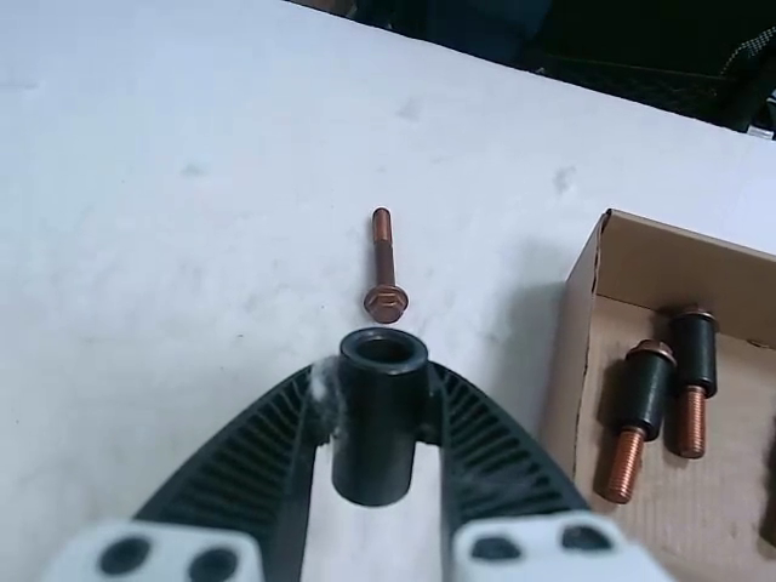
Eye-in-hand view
What is the longest dimension of the short black tube?
41 millimetres
Width of the short black tube please.
18 millimetres
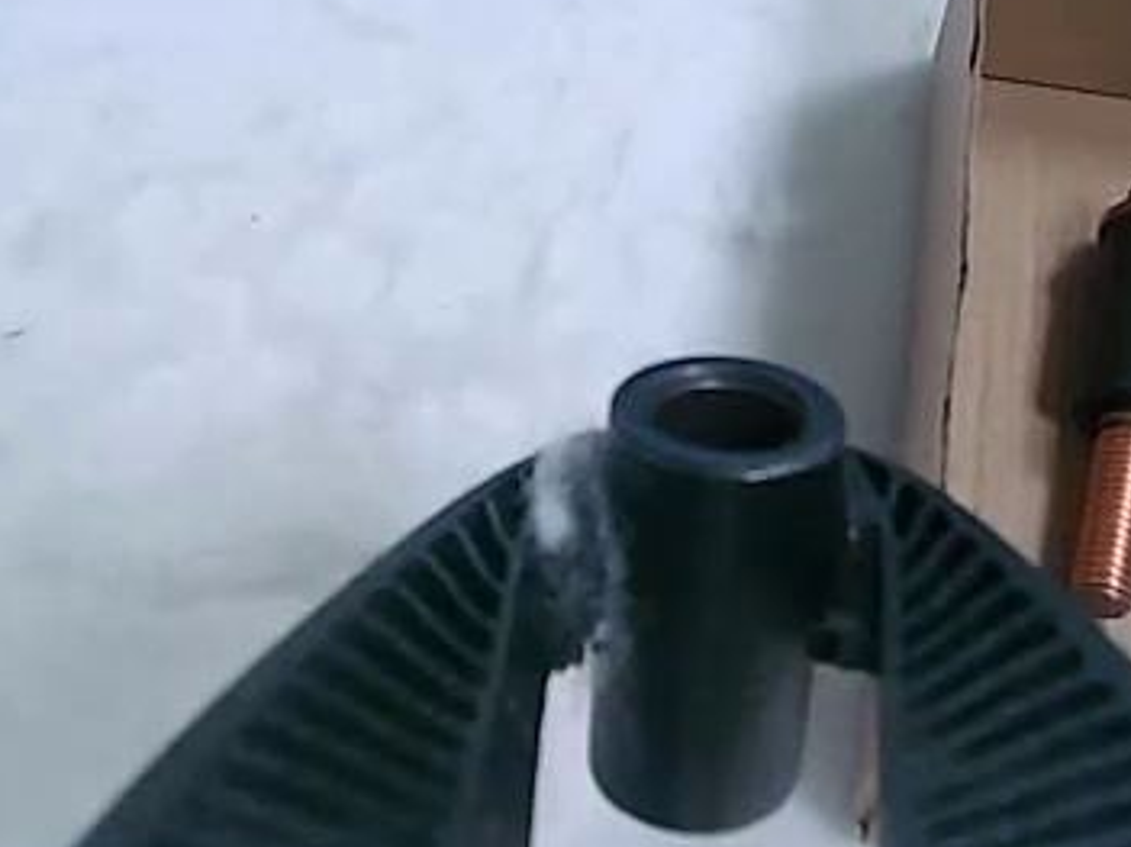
What is the longest dimension of the upright black cylindrical sleeve?
41 millimetres
Width of the upright black cylindrical sleeve please.
20 millimetres
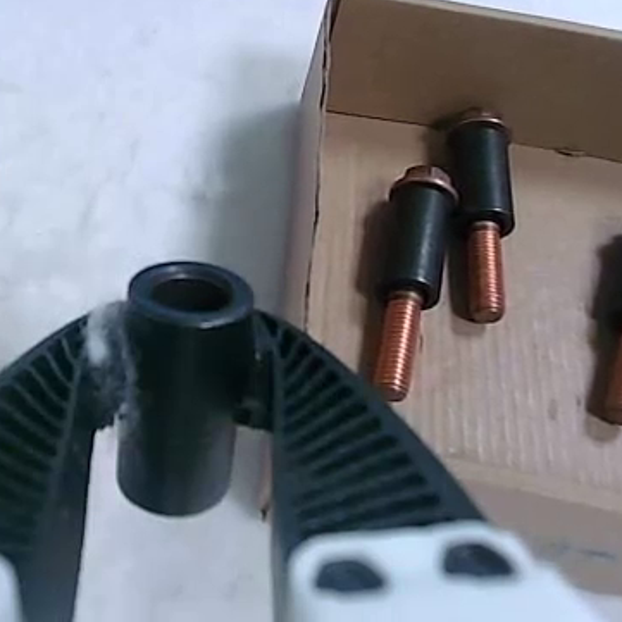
What is the longest dimension of the sleeve?
41 millimetres
Width of the sleeve please.
20 millimetres
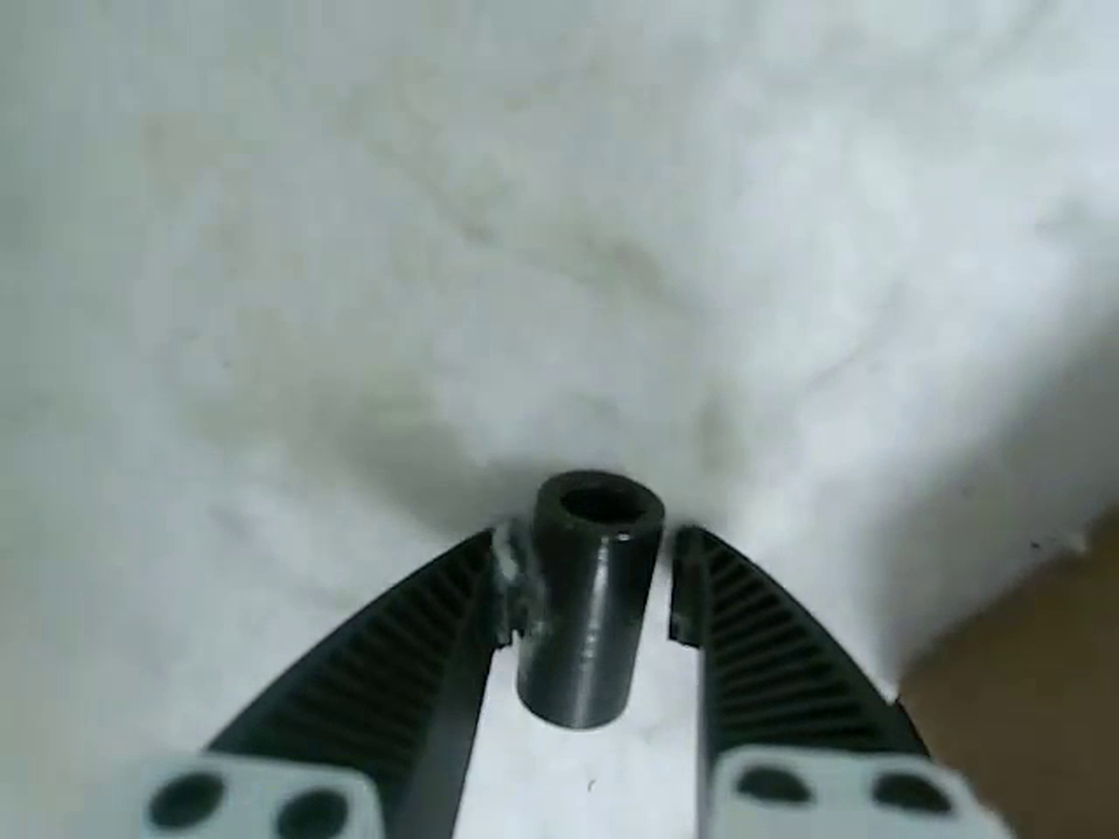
What is the longest dimension of the upright black sleeve?
40 millimetres
Width of the upright black sleeve please.
19 millimetres
